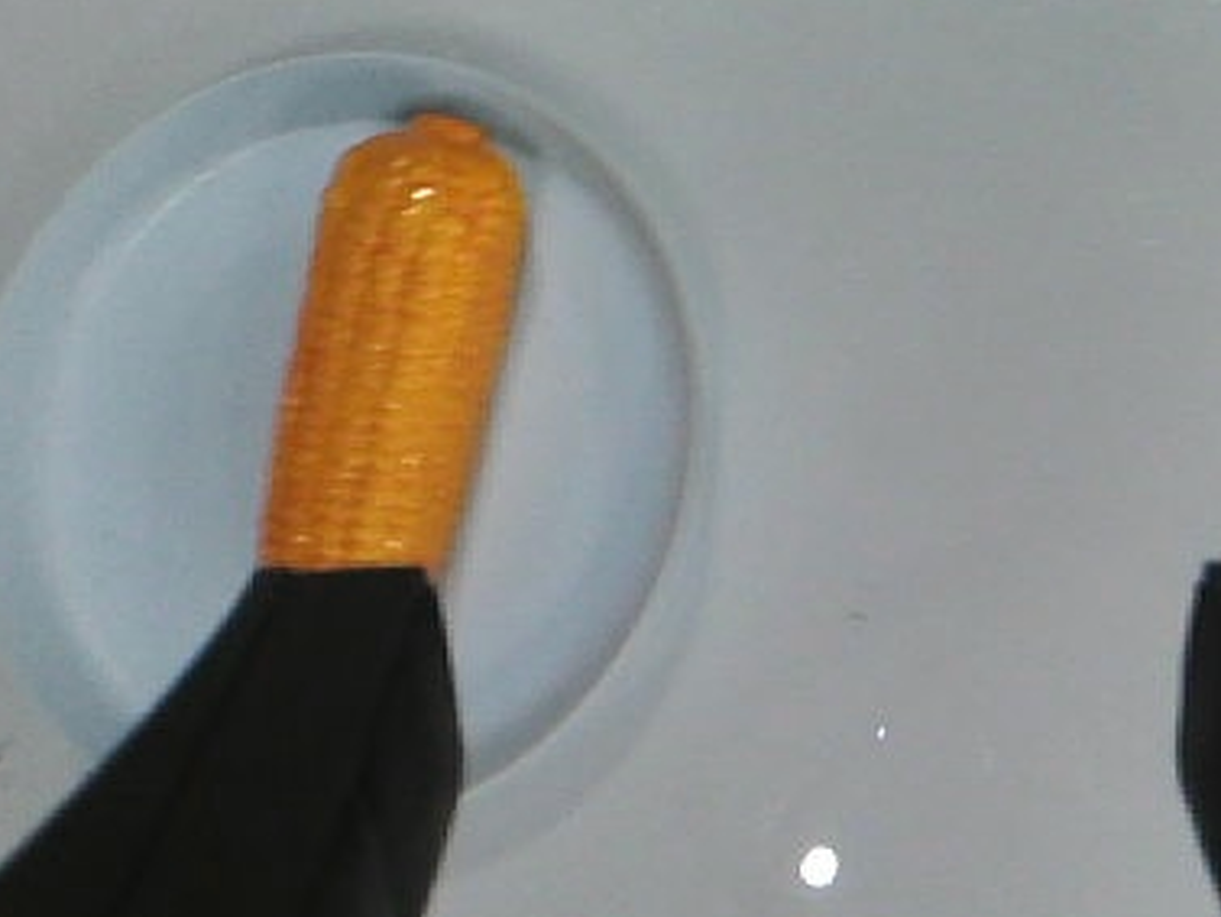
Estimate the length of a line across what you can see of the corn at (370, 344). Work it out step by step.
Actual size: about 4.6 cm
Edges: (298, 329), (501, 372)
Size in pixels = sqrt((501 - 298)^2 + (372 - 329)^2) = 208 px
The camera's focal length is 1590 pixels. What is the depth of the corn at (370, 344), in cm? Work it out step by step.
Distance from the camera = focal length * actual size / size in pixels = 1590 * 4.6 / 208 = 35.2 cm
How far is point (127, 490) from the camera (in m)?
0.397
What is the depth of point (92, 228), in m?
0.408
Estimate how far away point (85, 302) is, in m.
0.407
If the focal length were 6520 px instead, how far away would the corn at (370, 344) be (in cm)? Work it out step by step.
Distance from the camera = focal length * actual size / size in pixels = 6520 * 4.6 / 208 = 144.2 cm
